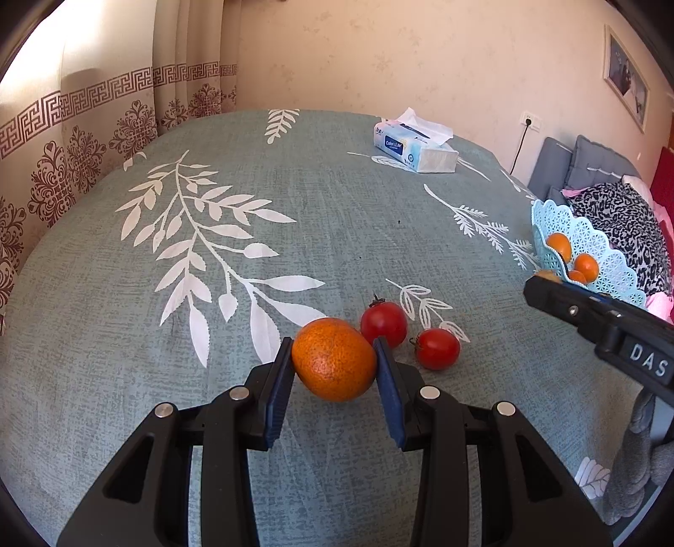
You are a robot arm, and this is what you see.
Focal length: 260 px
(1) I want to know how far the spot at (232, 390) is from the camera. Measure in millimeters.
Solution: 77
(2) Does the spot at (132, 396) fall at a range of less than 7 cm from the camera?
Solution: No
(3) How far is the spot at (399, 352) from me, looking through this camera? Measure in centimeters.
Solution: 15.4
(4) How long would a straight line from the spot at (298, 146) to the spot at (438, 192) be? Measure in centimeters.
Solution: 22.2
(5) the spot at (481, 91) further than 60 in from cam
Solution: No
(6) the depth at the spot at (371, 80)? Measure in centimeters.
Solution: 87.3
